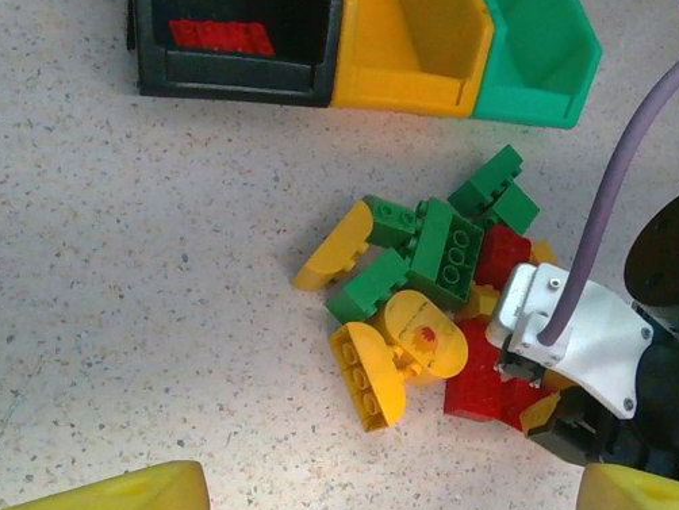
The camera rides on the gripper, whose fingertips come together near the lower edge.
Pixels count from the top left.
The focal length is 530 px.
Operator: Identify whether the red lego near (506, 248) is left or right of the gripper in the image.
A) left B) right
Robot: B
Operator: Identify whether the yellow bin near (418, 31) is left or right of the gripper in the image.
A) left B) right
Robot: B
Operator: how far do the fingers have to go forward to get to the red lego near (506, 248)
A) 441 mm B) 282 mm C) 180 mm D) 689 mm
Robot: B
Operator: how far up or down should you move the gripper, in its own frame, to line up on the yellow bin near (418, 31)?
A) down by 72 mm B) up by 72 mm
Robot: B
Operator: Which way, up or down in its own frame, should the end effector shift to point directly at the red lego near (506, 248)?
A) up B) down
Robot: B
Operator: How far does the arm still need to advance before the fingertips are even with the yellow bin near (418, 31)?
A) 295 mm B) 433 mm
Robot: B
